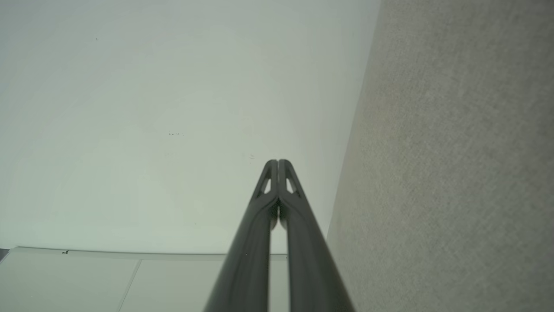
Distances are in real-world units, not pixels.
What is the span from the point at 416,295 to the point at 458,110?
17.5cm

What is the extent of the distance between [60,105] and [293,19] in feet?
2.319

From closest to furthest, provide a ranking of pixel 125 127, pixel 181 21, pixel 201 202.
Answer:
pixel 181 21 → pixel 125 127 → pixel 201 202

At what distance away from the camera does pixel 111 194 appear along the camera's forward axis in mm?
766

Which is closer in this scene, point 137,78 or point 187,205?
point 137,78

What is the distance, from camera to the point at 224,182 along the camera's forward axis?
738 mm

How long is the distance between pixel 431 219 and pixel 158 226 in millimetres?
946

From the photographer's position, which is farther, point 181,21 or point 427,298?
point 181,21

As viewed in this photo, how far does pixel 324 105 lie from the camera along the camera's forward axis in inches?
24.65

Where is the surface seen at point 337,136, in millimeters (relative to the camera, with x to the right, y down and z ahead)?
(199, -56, 683)

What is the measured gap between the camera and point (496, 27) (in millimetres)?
122

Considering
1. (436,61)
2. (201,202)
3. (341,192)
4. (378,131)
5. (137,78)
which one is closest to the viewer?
(436,61)

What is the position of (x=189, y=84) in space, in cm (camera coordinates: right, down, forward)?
(-24.9, -19.7, 60.1)

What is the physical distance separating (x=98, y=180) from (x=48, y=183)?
0.676 feet

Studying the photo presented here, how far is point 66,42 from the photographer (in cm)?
51.4

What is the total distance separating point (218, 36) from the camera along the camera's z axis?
53.0cm

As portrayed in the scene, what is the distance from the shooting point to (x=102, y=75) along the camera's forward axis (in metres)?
0.577

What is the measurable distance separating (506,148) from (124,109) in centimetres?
79.9

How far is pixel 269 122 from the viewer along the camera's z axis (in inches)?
26.03

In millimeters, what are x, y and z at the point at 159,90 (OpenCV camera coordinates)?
(-340, -182, 608)

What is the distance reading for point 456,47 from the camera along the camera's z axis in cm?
15.2

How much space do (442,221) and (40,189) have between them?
121.5 cm
